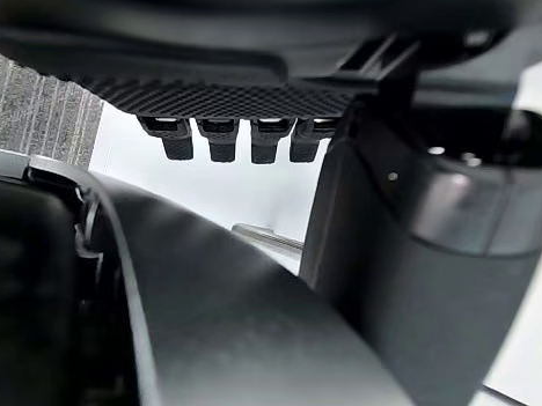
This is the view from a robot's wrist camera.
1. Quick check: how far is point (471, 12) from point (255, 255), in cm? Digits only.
5.1
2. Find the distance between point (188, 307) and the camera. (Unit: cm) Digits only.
5.1
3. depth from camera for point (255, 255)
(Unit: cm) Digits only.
7.0
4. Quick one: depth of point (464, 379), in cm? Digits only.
6.8
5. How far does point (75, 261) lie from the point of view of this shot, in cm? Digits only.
7.0
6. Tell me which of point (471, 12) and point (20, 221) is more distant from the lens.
point (20, 221)
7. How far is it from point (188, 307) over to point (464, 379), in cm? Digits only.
5.6
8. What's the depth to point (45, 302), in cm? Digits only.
5.8
